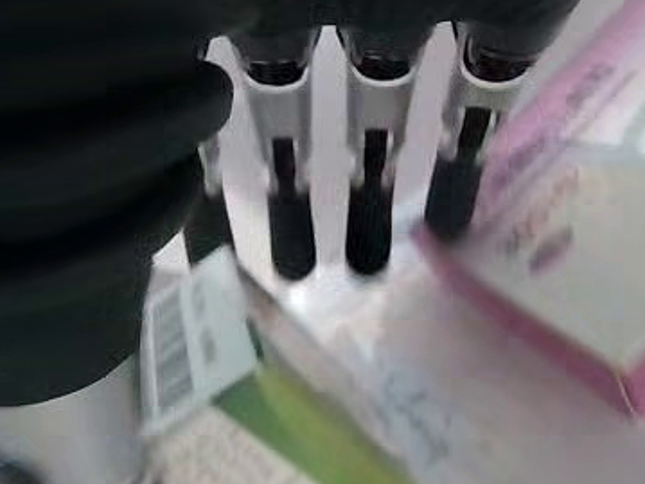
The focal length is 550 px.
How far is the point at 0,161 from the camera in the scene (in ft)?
0.152

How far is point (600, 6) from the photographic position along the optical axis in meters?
0.206

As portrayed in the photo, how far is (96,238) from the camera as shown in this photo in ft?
0.182

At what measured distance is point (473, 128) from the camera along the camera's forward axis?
0.120 metres
